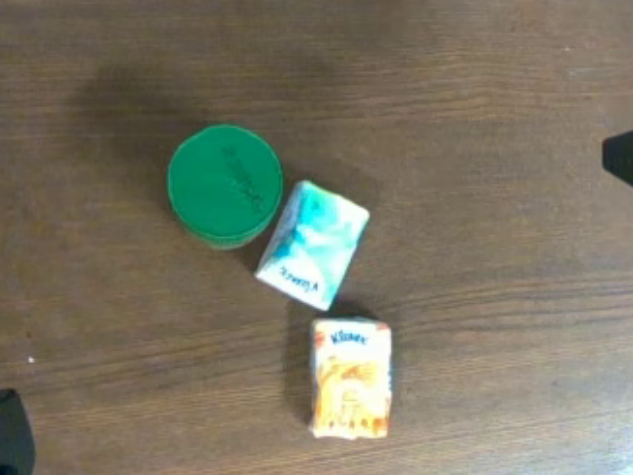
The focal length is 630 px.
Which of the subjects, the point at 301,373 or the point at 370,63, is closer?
the point at 301,373

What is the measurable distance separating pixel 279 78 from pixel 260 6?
0.188 ft

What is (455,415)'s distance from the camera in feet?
1.50

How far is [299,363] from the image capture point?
443mm

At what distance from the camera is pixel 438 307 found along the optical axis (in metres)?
0.46

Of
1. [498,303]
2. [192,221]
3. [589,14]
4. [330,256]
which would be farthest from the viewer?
[589,14]

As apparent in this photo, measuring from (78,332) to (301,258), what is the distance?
15.3 cm

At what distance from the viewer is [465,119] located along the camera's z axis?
1.577 feet

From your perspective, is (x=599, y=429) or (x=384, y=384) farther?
(x=599, y=429)

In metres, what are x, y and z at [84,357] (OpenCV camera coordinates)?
(-0.151, 0.078, 0.421)

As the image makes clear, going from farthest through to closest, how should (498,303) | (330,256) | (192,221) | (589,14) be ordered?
(589,14), (498,303), (330,256), (192,221)

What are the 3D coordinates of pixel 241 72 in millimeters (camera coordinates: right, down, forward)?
(-55, -120, 456)

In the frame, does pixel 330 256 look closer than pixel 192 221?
No

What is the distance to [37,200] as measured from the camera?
1.398ft

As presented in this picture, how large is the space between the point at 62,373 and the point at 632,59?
50.0cm

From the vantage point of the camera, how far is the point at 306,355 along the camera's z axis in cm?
44.4

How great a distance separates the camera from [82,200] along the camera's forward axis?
43.1 cm

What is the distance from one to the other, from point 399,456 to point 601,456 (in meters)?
0.16

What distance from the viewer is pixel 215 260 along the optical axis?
17.35 inches

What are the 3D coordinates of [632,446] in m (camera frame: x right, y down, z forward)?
(0.241, 0.159, 0.476)

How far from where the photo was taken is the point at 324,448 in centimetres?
44.0

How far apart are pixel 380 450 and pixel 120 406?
0.583ft

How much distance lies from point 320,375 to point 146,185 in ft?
0.57
